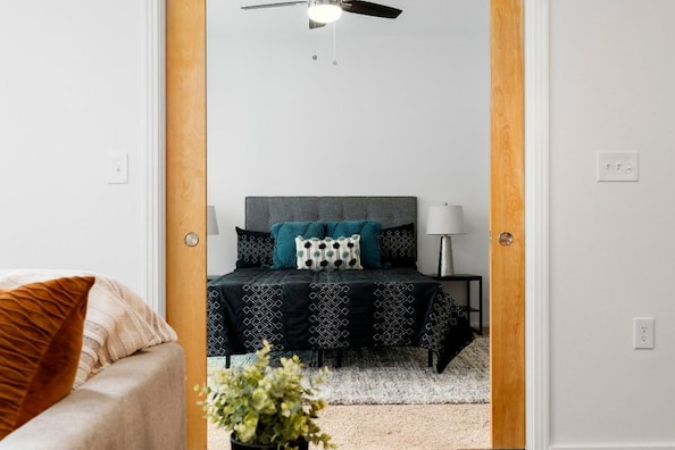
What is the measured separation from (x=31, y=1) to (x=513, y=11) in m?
1.92

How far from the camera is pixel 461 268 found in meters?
5.64

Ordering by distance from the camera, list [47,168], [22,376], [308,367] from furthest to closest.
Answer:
[308,367], [47,168], [22,376]

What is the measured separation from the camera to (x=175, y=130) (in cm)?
245

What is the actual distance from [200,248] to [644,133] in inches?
72.9

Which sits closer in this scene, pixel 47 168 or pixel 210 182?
pixel 47 168

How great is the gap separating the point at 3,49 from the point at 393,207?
3748 millimetres

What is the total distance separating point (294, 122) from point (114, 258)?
11.4ft

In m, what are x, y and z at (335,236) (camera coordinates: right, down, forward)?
(-0.01, 0.10, 5.22)

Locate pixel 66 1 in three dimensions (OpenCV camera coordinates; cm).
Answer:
(-106, -88, 236)

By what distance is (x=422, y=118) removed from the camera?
18.6 feet

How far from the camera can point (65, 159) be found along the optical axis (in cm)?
237

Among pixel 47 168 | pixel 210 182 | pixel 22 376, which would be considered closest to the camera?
pixel 22 376

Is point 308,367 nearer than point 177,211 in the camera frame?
No

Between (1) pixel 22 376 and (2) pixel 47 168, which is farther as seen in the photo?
(2) pixel 47 168

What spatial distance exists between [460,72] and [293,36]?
160 centimetres

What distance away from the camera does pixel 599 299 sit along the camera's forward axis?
2400 millimetres

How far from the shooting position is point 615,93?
7.87 ft

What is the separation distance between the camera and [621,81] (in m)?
2.40

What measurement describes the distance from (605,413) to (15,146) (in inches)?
101

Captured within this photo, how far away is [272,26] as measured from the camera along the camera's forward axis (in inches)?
210

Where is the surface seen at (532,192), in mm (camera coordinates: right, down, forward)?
(785, -130, 2416)

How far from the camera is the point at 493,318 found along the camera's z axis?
248 centimetres
